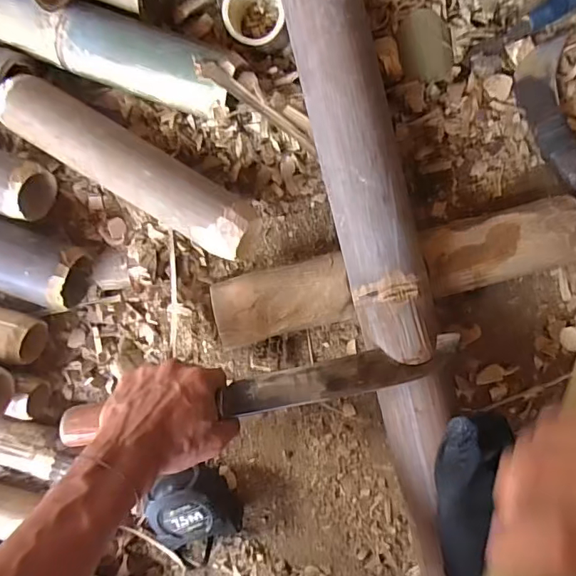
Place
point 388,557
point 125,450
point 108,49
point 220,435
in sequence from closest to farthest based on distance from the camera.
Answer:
1. point 125,450
2. point 220,435
3. point 108,49
4. point 388,557

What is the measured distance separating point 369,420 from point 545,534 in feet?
0.927

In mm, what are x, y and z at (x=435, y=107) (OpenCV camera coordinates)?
(150, -184, 472)

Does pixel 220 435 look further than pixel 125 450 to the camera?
Yes

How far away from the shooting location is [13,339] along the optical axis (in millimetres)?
481

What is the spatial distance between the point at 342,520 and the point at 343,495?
2.7 centimetres

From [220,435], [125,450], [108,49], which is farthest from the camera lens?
[108,49]

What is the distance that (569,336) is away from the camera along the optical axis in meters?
0.483

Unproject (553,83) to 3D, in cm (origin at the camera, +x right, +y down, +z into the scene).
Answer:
(26.9, -20.8, 46.6)

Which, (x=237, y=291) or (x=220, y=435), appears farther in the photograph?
(x=237, y=291)

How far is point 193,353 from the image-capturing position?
0.525 m

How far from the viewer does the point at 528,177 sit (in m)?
0.489

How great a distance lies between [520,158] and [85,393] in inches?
20.99

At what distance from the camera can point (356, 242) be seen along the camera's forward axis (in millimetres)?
420

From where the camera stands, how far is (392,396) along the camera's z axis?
0.425m

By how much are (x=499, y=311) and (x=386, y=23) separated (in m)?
0.319

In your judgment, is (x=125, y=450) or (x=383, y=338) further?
(x=383, y=338)

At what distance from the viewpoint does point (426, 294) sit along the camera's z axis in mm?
421

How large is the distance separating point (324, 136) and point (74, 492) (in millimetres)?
336

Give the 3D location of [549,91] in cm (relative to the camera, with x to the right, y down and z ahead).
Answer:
(26.7, -20.0, 46.8)

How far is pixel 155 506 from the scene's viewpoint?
485mm

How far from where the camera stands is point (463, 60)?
18.68 inches

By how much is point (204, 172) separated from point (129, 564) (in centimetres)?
43.4
